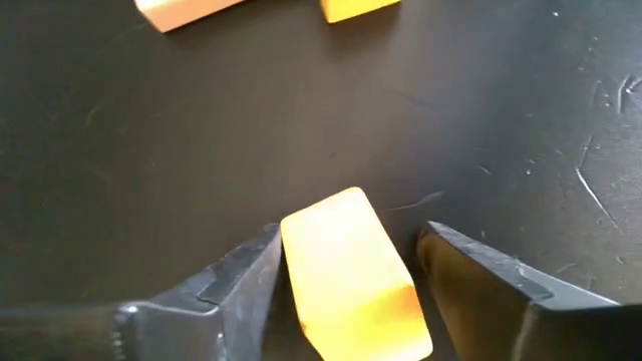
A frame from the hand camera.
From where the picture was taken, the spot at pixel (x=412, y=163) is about 10.1 cm away.
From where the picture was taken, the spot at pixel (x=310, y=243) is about 9.2 cm away.
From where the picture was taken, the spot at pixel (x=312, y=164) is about 10.3 cm away.
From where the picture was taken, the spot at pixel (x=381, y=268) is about 8.3 cm away.
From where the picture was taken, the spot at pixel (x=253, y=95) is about 10.7 cm away.
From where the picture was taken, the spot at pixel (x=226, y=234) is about 10.3 cm away.
